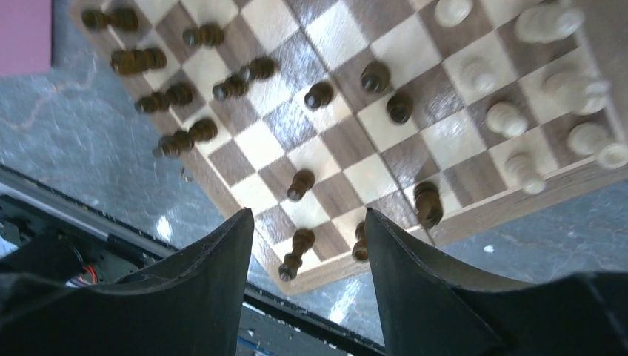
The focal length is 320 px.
pixel (330, 293) depth value:
31.3 centimetres
pixel (466, 159) distance from lens:
20.1 centimetres
sensor-to-pixel (335, 100) distance:
20.7 centimetres
deeper object, pixel (141, 72) vs pixel (140, 133):
Pixel (140, 133)
depth at pixel (267, 191):
25.1 centimetres
